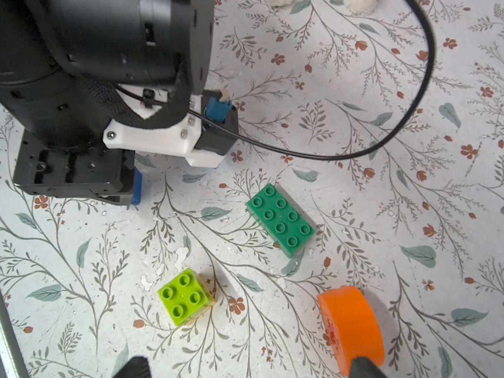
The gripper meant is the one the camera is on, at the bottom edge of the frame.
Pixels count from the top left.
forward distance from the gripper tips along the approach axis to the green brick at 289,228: 167 millimetres
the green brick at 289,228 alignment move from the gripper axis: right: 36 millimetres and down: 39 millimetres
